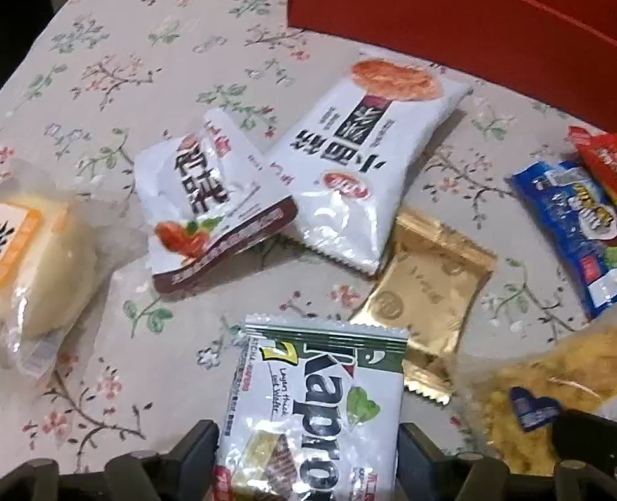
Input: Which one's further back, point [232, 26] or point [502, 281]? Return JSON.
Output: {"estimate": "point [232, 26]"}
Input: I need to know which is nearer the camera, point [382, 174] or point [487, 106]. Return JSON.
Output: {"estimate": "point [382, 174]"}
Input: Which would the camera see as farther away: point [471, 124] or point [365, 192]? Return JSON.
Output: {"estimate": "point [471, 124]"}
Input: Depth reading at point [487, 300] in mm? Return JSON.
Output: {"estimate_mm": 206}
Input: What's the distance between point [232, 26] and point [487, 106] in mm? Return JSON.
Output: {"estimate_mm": 174}
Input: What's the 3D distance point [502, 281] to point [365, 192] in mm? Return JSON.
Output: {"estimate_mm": 78}
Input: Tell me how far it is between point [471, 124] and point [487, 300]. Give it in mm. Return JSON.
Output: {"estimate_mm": 115}
